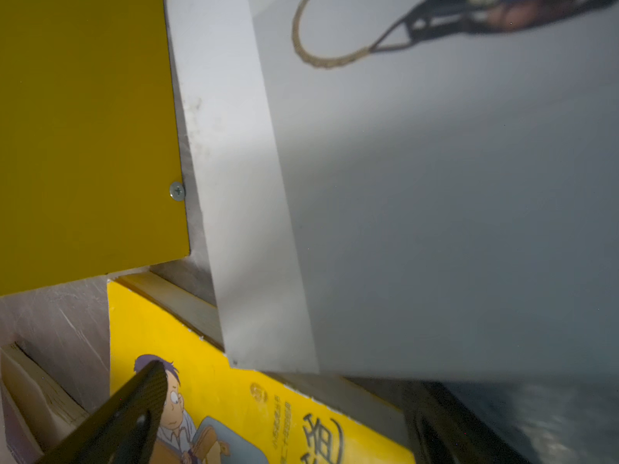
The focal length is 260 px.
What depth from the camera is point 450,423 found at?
72 mm

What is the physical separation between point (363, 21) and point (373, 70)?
11 millimetres

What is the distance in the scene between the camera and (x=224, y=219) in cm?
8.3

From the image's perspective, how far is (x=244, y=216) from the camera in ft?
0.263

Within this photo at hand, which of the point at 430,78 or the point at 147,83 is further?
the point at 147,83

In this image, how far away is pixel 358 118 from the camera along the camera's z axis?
65mm

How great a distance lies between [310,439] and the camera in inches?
4.03

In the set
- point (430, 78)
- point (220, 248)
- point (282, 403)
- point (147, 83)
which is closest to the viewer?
point (430, 78)

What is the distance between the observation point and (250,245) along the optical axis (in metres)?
0.080

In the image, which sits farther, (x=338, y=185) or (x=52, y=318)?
(x=52, y=318)

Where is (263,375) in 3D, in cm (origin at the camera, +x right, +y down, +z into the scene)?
(-2.0, 5.7, 11.0)

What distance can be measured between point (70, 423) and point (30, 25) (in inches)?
10.60

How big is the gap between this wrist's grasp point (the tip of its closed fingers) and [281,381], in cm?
1.3

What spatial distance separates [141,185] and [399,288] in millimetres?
125

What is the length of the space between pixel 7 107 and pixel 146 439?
0.115 metres

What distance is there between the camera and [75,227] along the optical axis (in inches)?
3.72

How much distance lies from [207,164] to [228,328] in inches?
2.05

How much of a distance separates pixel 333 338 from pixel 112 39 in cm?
15.8

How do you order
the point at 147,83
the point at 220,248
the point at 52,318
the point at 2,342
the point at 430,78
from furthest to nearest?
the point at 2,342, the point at 52,318, the point at 147,83, the point at 220,248, the point at 430,78

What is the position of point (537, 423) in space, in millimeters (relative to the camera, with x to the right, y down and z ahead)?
(72, 57, 94)

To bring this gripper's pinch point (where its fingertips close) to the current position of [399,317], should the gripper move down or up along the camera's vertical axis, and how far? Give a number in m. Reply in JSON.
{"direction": "up", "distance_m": 0.029}

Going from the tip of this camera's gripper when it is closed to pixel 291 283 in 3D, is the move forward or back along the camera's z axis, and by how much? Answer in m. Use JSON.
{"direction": "back", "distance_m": 0.020}

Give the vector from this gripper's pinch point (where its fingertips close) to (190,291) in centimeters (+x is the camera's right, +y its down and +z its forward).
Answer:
(-6.1, -1.4, 5.7)

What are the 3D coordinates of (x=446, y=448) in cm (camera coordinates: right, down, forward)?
(3.8, 5.7, 7.9)

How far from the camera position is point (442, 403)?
76mm

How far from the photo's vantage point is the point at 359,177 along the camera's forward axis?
66mm

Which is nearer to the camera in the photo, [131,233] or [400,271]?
[400,271]
